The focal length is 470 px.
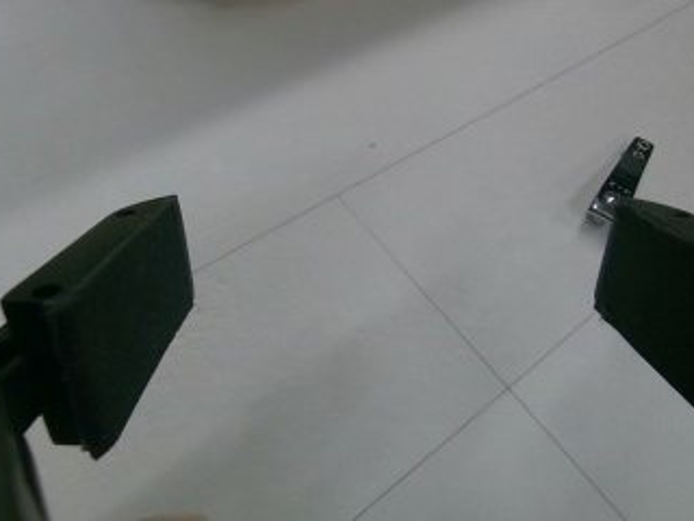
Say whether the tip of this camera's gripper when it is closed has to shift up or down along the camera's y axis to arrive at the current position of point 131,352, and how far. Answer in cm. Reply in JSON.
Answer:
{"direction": "down", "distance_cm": 1.9}

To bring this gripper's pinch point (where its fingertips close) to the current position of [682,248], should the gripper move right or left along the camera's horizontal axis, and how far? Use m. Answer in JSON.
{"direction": "right", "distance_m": 0.045}

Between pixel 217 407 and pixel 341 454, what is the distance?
0.038 metres

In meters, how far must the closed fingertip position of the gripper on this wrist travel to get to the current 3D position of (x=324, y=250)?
0.062

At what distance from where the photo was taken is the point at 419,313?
15.6cm

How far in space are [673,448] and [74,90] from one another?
0.263 meters

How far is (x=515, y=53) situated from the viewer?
23.1 centimetres

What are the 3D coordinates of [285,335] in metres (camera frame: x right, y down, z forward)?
(-0.019, 0.024, 0.150)

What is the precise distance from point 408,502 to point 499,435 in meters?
0.033

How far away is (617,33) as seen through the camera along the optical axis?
0.798 ft

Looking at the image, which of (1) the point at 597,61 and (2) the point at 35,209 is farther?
(1) the point at 597,61

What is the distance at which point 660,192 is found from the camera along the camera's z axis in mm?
188

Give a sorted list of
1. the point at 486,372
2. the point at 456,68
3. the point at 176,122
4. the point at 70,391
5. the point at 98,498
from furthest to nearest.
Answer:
the point at 456,68 > the point at 176,122 > the point at 486,372 > the point at 98,498 > the point at 70,391

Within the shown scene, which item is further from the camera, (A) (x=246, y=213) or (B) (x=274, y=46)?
(B) (x=274, y=46)

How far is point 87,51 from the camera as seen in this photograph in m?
0.222

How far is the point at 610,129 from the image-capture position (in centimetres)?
20.6

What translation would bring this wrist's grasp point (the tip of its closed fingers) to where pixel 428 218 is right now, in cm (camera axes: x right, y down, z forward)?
(2.2, -1.1, 6.9)

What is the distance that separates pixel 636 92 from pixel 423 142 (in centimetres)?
11.3

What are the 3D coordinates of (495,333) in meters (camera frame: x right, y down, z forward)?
(0.049, 0.024, 0.153)

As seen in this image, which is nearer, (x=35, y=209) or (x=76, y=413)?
(x=76, y=413)

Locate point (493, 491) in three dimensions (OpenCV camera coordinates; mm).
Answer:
(41, 65, 130)

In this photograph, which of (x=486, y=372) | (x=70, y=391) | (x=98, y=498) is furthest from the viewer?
(x=486, y=372)

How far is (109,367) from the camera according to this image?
71 mm

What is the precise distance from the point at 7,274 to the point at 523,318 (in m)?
0.173

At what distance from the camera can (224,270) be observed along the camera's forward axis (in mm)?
162

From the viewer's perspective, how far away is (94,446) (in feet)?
0.226

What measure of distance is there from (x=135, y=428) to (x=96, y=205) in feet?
0.281
